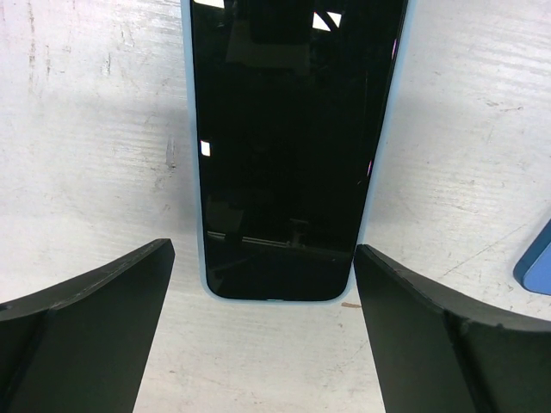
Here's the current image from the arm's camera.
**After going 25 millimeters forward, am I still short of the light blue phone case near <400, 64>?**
Yes.

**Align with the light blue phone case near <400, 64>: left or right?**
Right.

